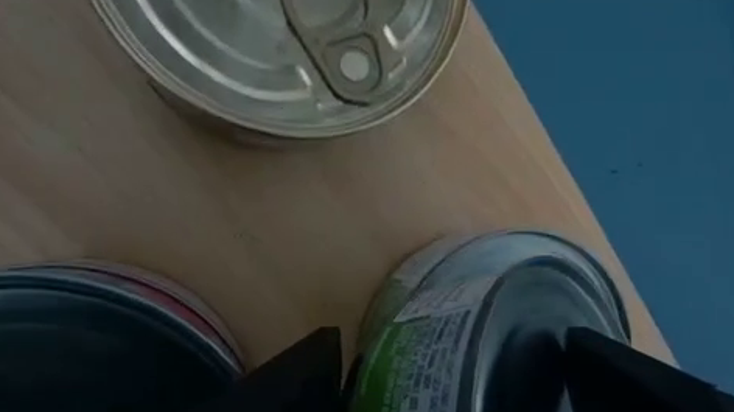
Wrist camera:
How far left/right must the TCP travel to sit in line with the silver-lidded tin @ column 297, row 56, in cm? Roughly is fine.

4 centimeters to the left

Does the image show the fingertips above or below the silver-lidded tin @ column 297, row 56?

below

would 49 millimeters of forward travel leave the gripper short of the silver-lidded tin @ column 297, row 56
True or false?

false

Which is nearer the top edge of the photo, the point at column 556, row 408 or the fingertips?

the fingertips

